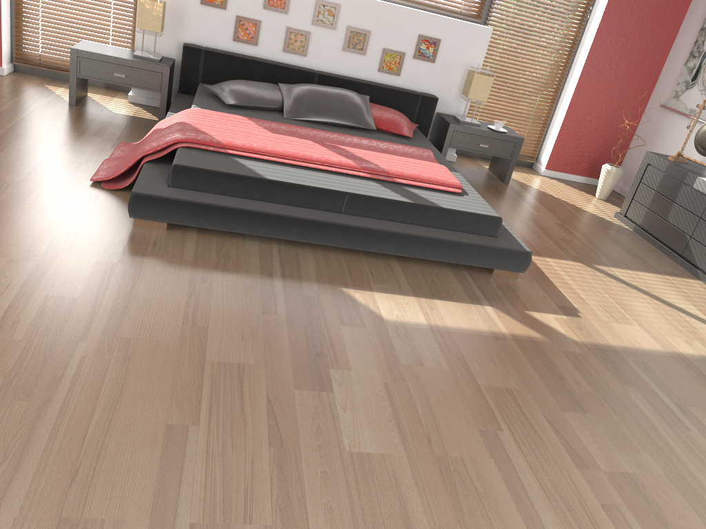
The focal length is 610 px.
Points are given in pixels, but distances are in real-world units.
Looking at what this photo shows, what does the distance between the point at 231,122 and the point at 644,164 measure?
132 inches

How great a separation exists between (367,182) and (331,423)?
1.79 m

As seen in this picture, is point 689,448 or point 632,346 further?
point 632,346

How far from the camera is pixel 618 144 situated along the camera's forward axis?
5.52 metres

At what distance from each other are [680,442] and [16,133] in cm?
400

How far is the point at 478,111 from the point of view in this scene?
19.3 feet

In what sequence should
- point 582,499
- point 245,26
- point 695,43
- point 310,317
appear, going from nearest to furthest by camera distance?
point 582,499 → point 310,317 → point 245,26 → point 695,43

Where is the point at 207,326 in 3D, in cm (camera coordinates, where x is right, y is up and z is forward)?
(-58, -24, 241)

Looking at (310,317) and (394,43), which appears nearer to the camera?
(310,317)

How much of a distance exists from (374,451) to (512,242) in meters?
1.92

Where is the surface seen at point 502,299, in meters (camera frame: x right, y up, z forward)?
(0.79, -0.19, 3.25)

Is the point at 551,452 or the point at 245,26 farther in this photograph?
the point at 245,26

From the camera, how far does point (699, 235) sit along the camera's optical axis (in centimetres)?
437

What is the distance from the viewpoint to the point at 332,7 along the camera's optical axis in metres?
4.99

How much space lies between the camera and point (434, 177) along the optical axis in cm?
377

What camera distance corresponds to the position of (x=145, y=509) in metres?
1.60

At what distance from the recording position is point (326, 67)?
17.1 feet

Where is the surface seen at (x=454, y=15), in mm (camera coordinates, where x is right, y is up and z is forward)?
(895, 2208, 5417)

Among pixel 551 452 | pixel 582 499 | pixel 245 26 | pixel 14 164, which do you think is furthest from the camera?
pixel 245 26

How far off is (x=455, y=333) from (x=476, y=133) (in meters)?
2.85

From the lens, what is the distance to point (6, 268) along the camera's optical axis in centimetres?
246

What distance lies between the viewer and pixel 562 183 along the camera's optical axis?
19.6 feet

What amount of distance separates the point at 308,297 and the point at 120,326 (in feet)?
2.78
